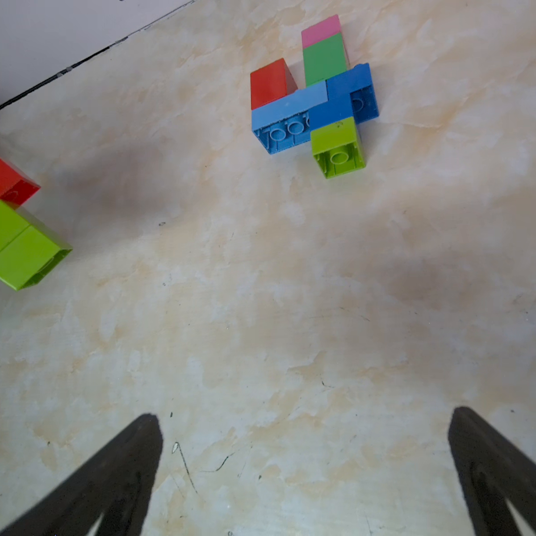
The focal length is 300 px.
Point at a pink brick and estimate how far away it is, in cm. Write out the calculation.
Location: (326, 28)
Edge pixels: (301, 39), (339, 22)
Size in the image = √((339 − 301)² + (39 − 22)²) = 42 px
True size ≈ 3.2 cm
Distance = focal length × true size / size in the image = 300 × 3.2 / 42 = 22.9 cm
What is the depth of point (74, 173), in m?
0.381
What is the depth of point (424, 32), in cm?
24.1
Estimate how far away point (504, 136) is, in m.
0.195
